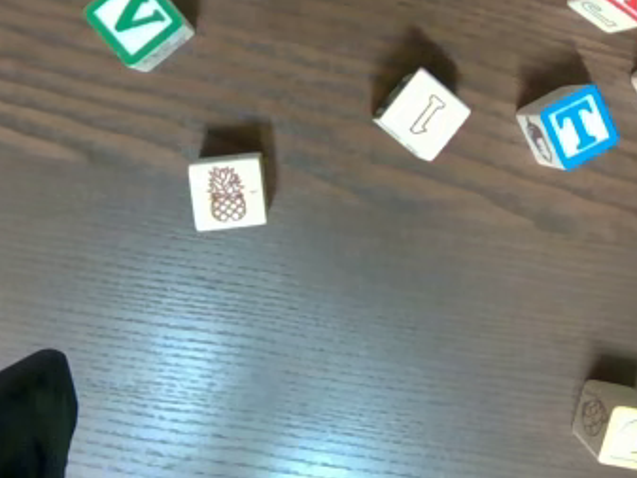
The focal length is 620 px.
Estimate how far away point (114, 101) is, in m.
0.283
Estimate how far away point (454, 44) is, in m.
0.299
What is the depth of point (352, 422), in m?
0.313
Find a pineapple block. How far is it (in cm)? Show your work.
Pixel: (227, 178)
Endpoints: (191, 196), (264, 188)
Apparent size = √((264 − 191)² + (196 − 188)²) = 73 px
True size ≈ 3.1 cm
Depth = focal length × true size / apparent size = 620 × 3.1 / 73 = 26.3 cm
